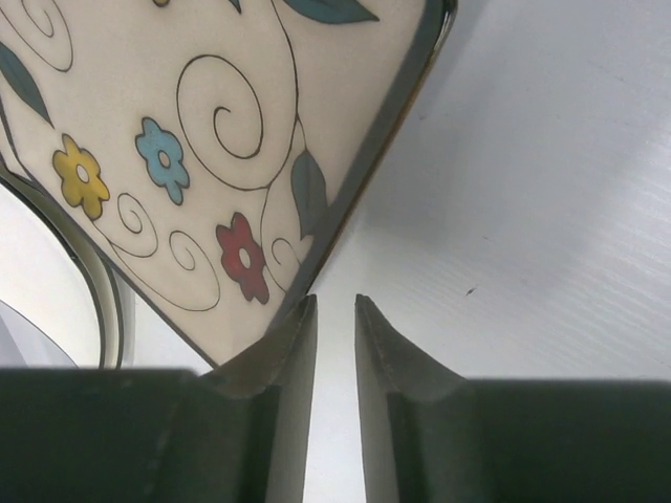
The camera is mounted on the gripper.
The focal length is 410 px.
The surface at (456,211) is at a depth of 15.6 cm.
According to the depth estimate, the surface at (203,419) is 3.7 cm from the camera.
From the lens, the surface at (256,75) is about 12.7 cm away.
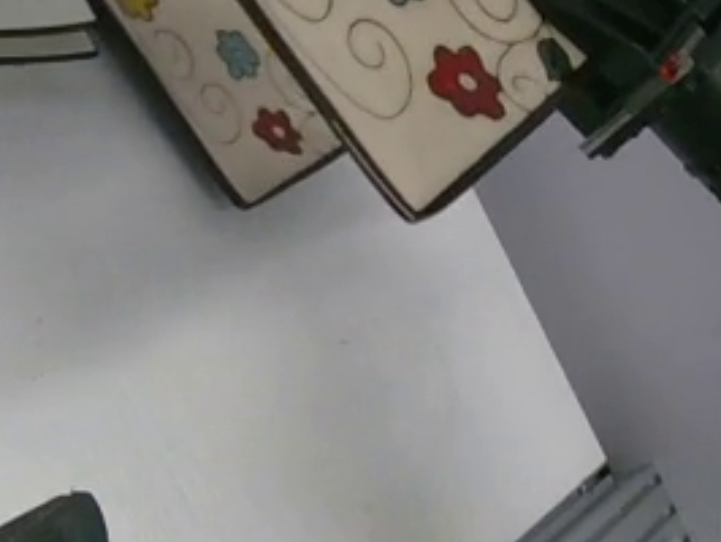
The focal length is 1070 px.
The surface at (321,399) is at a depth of 66.8 cm.
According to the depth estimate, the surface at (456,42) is 46.9 cm from the camera.
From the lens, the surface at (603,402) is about 90.8 cm away.
